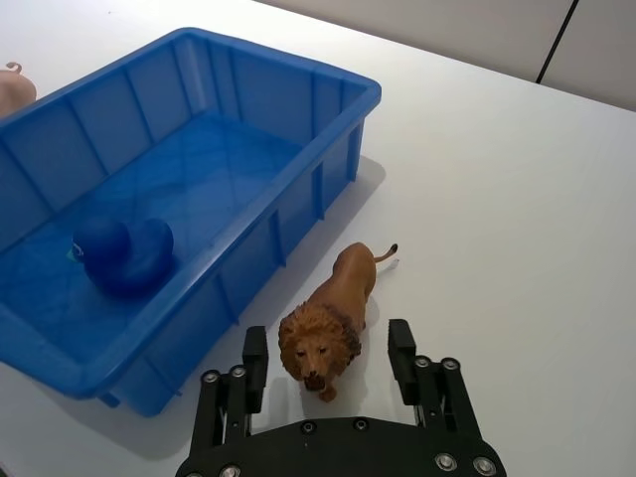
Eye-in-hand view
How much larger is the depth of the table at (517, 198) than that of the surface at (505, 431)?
11 cm

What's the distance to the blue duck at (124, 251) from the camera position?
22 cm

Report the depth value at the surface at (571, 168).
32 cm

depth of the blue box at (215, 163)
31 cm

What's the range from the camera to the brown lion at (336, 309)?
16 cm

